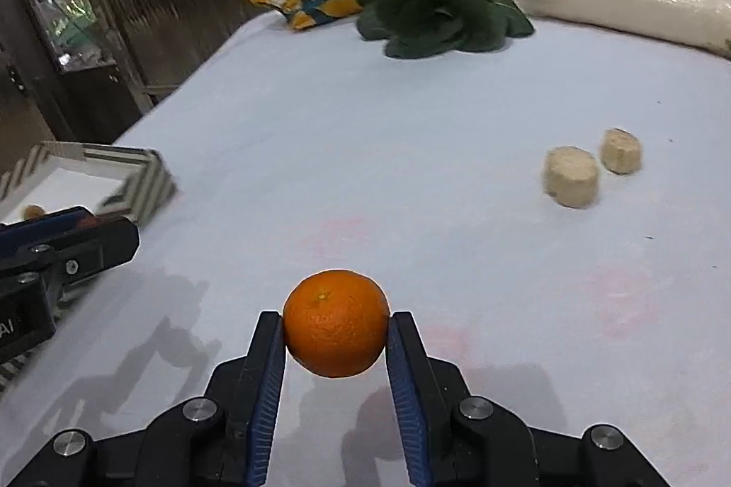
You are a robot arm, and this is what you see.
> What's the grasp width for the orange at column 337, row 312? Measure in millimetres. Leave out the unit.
28
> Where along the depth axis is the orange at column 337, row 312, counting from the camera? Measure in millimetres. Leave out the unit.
114
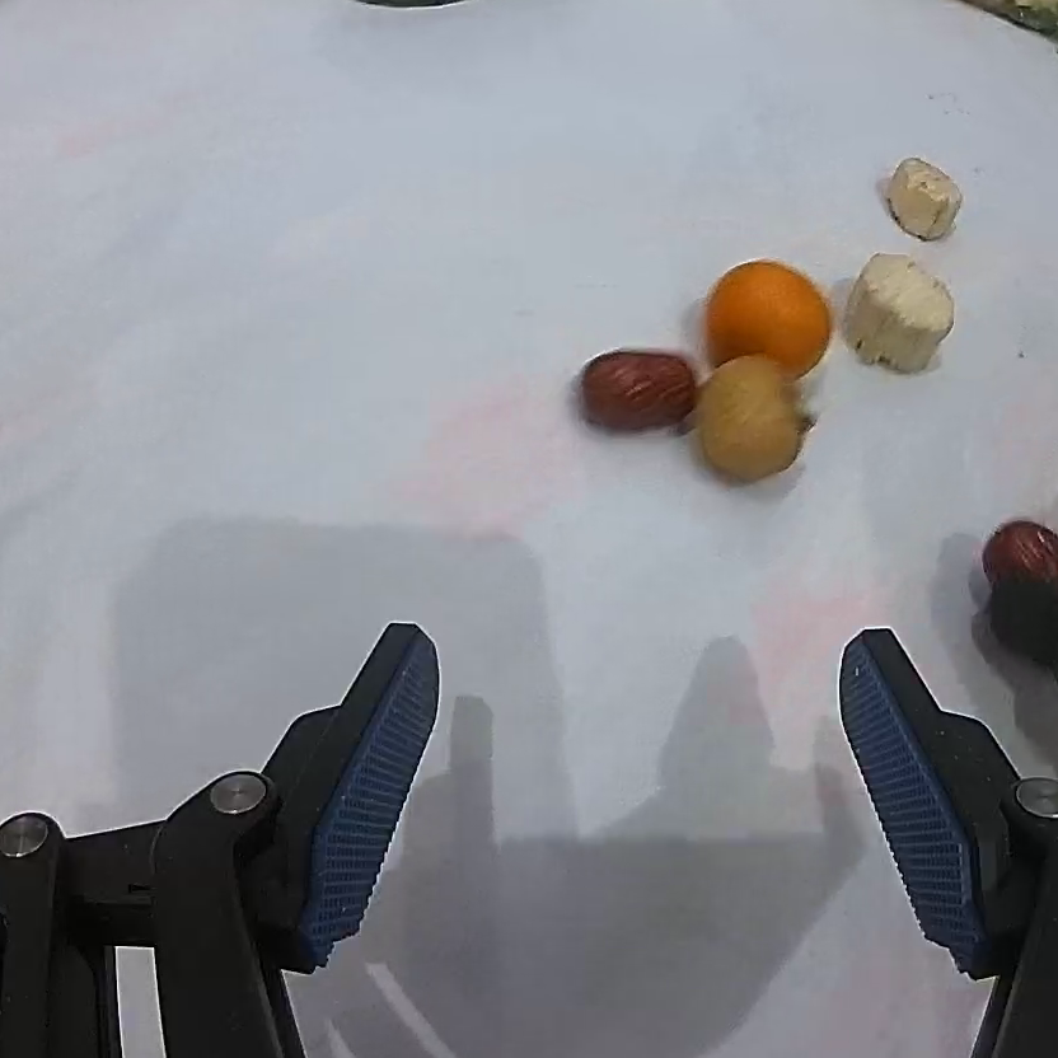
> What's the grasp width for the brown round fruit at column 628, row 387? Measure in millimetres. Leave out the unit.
18
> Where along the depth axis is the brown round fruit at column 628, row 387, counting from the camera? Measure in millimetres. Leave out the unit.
176
